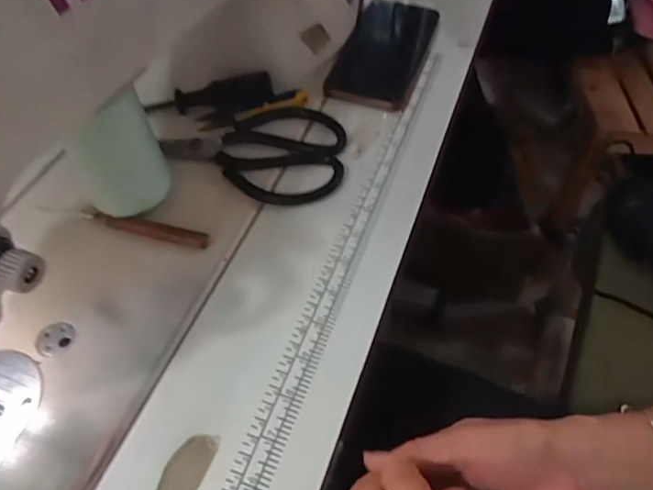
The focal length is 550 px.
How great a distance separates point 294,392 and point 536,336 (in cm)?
93.7

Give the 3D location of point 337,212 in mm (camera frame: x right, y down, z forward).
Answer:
(8, -26, 417)

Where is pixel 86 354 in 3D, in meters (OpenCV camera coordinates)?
(-0.148, 0.067, 0.354)

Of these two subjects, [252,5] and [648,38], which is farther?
[648,38]

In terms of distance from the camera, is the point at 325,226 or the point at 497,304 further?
the point at 497,304

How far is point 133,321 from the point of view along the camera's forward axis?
0.365 meters

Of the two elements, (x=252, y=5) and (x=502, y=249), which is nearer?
(x=252, y=5)

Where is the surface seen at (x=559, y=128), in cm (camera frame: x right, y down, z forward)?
(63.2, -31.7, 142.5)

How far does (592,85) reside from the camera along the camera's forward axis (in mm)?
949

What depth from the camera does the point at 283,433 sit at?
32.8cm

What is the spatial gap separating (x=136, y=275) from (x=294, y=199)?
0.408ft

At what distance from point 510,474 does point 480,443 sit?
0.021m

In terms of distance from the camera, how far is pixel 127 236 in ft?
1.323

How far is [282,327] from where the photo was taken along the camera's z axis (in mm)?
366

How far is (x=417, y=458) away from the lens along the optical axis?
305 mm

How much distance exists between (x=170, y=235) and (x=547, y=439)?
10.85 inches

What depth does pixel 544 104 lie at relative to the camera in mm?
1404

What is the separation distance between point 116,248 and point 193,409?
135 millimetres

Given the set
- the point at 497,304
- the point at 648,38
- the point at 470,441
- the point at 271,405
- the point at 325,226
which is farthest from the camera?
the point at 497,304

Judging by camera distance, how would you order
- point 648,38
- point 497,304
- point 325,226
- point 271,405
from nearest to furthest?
point 271,405 → point 325,226 → point 648,38 → point 497,304

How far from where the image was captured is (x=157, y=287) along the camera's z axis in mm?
381

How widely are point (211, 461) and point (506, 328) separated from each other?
0.936m

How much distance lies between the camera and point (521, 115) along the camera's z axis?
1445 mm
